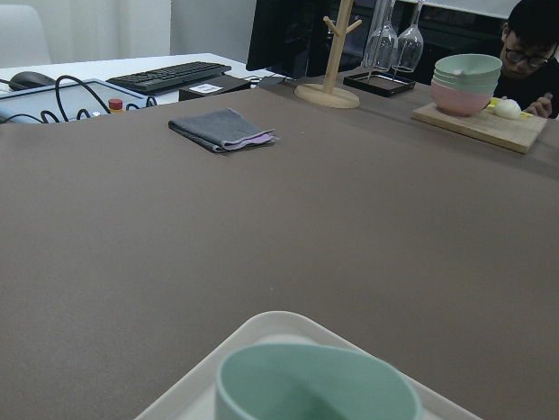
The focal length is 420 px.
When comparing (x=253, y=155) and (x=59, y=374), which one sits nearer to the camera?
(x=59, y=374)

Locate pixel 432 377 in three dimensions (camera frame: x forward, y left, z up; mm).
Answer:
(295, -108, -118)

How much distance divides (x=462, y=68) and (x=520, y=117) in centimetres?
21.9

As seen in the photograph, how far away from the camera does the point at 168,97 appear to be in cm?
110.0

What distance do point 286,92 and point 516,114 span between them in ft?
1.753

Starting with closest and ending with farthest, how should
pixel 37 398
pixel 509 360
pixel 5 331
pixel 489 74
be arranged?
pixel 37 398 → pixel 5 331 → pixel 509 360 → pixel 489 74

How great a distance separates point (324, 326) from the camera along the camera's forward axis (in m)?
0.321

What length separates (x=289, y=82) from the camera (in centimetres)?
102.6

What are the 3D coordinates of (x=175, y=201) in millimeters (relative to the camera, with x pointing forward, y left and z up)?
(450, 112, 9)

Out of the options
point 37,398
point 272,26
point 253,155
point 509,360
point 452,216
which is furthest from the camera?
point 272,26

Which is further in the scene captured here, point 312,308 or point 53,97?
point 53,97

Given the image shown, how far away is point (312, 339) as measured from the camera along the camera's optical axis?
0.302 metres

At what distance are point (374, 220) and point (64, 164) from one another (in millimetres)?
365

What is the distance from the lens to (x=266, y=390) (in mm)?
185

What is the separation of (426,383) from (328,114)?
0.627 metres

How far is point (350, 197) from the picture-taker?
52.5 centimetres

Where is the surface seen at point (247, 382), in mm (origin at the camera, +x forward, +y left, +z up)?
(180, 14, -75)

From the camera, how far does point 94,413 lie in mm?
233

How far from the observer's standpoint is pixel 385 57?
3.818 feet

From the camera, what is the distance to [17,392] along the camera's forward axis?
0.236 meters

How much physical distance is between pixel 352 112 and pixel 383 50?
1.231ft

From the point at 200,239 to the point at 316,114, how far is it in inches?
19.91

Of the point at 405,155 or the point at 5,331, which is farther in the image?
the point at 405,155
